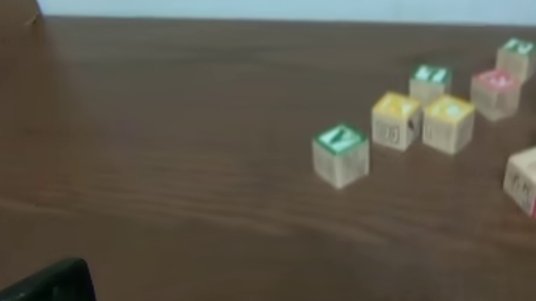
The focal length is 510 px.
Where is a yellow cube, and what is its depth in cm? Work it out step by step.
Location: (396, 116)
Edges: (396, 94), (396, 148)
Apparent size = 148 - 94 = 54 px
Physical size ≈ 4.3 cm
Depth = focal length × physical size / apparent size = 510 × 4.3 / 54 = 40.6 cm
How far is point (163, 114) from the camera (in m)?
0.46
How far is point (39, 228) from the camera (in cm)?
34.3
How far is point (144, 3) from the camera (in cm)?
66.3
